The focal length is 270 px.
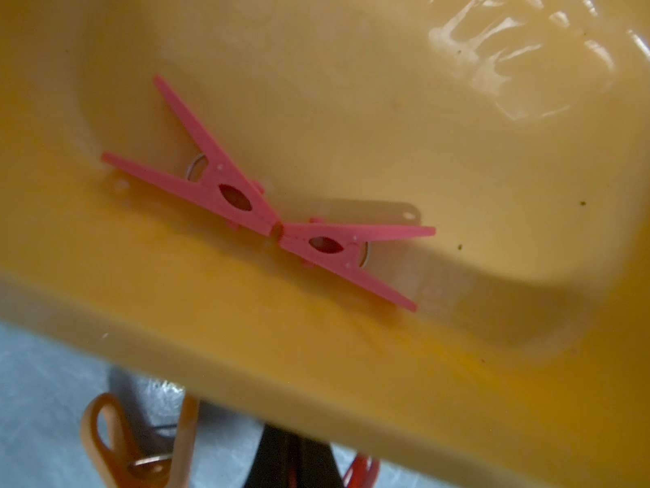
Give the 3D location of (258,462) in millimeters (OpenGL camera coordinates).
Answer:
(-15, -47, -61)

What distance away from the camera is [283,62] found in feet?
0.30

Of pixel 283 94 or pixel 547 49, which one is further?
pixel 547 49

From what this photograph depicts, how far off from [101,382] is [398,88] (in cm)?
14.4

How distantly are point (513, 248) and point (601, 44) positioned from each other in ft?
0.28

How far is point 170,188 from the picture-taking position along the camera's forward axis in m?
0.07

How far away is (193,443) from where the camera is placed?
97mm

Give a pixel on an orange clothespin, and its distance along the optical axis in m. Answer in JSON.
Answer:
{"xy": [131, 443], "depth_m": 0.090}

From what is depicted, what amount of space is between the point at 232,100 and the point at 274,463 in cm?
9.7

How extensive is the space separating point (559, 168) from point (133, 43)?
157mm

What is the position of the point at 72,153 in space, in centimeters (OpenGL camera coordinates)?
(-7.4, 2.5, -7.3)

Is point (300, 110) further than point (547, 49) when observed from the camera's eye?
No

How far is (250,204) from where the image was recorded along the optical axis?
8.2 cm

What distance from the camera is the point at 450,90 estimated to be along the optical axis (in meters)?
0.11

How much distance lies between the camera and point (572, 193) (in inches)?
4.53

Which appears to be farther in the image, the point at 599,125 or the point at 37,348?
the point at 599,125

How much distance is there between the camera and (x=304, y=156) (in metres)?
0.10

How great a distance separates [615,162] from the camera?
0.392 feet
